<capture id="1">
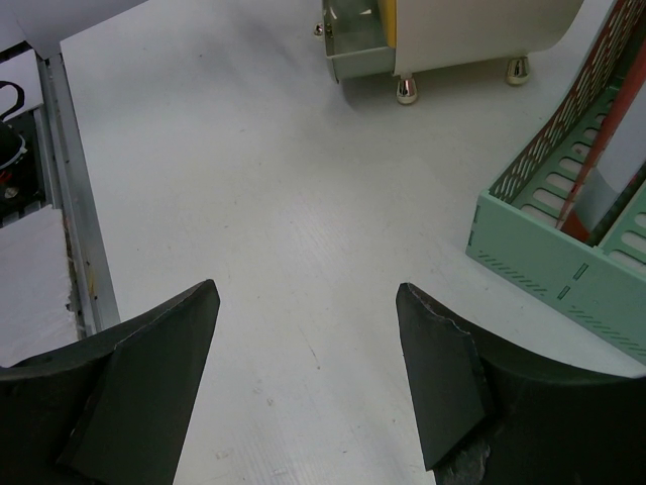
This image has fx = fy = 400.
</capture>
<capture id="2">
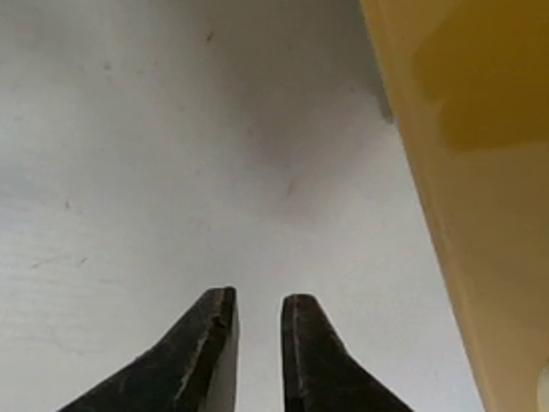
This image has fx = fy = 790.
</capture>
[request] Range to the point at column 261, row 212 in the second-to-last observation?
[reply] 426 mm.
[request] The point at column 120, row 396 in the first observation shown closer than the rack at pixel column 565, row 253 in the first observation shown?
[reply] Yep.
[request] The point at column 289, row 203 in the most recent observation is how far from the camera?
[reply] 276 mm.
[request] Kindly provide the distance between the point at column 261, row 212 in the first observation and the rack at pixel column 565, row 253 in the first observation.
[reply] 284 mm.
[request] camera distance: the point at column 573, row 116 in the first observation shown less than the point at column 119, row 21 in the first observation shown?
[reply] Yep.
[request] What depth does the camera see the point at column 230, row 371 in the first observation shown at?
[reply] 343 mm.
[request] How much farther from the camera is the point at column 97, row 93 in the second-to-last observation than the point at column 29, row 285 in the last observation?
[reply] 400 mm.
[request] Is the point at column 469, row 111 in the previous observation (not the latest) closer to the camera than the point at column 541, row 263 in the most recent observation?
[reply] Nope.
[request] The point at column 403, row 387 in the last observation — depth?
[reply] 403 mm.
